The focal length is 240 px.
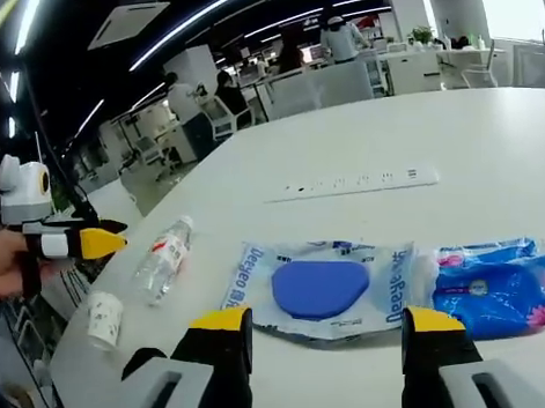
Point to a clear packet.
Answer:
(321, 289)

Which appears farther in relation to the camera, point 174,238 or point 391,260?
point 174,238

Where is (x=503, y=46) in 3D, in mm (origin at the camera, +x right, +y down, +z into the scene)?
(3129, -2333, 1700)

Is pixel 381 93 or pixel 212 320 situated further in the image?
pixel 381 93

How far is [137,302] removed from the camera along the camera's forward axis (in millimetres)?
362

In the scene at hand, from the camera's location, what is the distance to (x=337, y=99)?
3.181 ft

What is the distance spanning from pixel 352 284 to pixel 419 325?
156 millimetres

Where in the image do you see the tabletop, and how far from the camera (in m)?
(517,150), 0.266 m

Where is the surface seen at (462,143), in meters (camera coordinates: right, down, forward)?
(0.359, -0.119, 0.357)

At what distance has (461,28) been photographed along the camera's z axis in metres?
2.810

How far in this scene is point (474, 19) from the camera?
2.193 m

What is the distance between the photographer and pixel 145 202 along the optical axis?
3.483 metres

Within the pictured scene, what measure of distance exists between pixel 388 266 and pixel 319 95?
947mm

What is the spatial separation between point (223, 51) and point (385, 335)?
391.2 cm

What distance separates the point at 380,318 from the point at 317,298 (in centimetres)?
7.0

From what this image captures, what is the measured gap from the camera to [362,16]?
4251 millimetres

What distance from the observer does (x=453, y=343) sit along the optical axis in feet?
0.188

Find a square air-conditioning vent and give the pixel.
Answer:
(130,21)

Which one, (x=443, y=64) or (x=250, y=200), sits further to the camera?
(x=443, y=64)

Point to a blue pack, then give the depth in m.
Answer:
(498, 286), 0.137 m

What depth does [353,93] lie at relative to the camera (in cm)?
93.2
